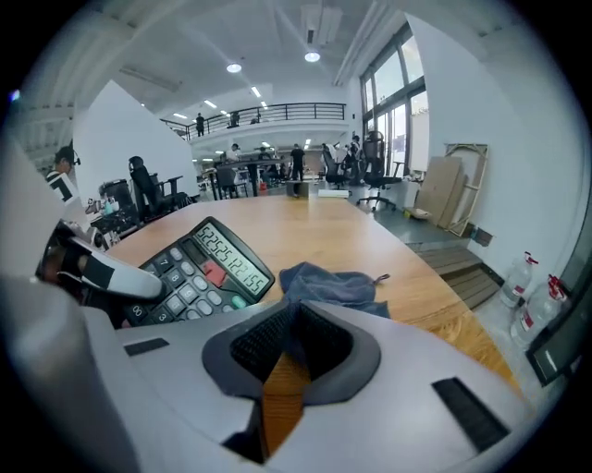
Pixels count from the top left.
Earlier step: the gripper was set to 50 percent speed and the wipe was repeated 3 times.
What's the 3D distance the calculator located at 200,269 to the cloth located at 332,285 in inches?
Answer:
approximately 6.0 inches
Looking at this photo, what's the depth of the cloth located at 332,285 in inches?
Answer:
approximately 6.3 inches
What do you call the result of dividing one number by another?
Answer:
The quotient
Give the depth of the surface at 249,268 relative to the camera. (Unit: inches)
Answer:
approximately 6.0 inches
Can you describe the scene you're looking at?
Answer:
I'm at a wooden table with a calculator and a dark cloth in front of my gripper. Beyond it is a bright, high-ceilinged workspace with office chairs, desks and several people, plus a railed upper level. Tall windows and some leaning boards are on the right.
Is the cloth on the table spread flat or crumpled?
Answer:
Crumpled
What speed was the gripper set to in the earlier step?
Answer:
50 percent
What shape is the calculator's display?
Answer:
A long rectangle
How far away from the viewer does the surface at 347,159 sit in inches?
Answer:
approximately 177.0 inches
